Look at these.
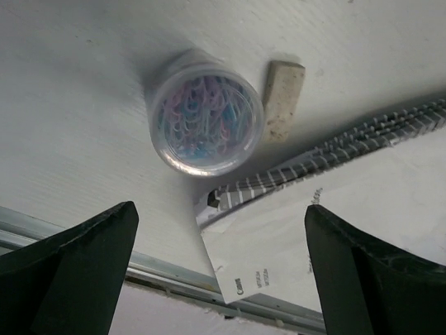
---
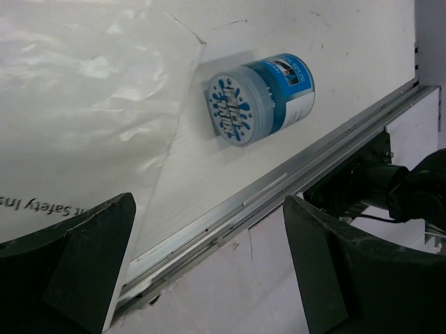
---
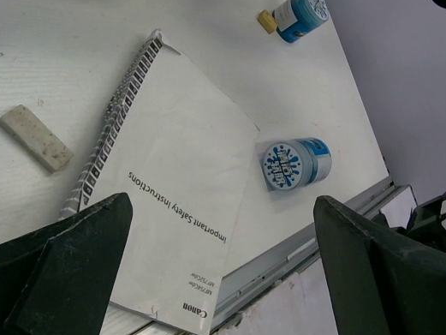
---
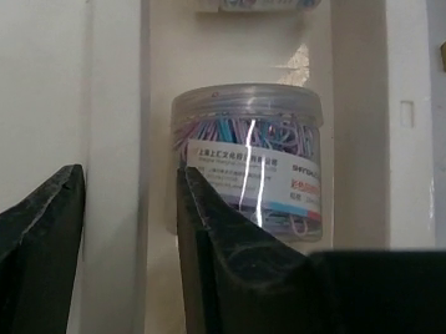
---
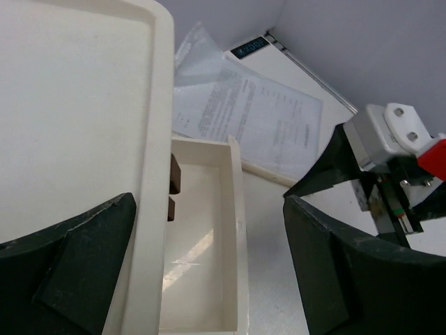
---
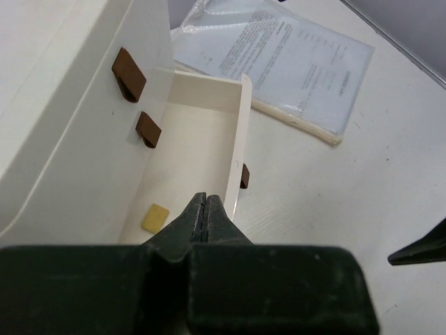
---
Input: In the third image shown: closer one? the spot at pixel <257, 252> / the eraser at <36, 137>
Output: the eraser at <36, 137>
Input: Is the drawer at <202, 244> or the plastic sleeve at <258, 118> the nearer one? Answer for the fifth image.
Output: the drawer
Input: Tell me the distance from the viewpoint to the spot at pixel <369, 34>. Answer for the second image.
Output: ~38.8 cm
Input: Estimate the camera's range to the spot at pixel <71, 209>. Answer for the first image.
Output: ~23.6 cm
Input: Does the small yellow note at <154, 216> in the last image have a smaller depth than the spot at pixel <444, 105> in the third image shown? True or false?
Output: true
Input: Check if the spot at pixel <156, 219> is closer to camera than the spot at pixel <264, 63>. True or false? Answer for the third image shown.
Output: true
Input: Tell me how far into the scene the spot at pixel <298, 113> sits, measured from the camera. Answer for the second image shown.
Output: ~24.0 cm
